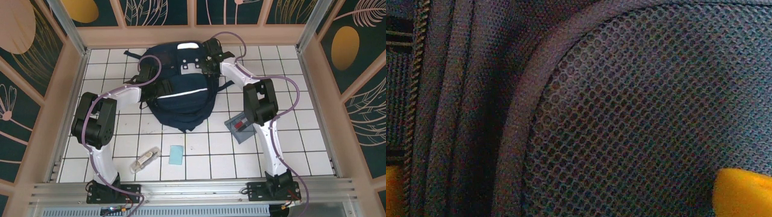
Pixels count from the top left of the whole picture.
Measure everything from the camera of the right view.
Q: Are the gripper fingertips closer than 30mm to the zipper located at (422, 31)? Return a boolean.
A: False
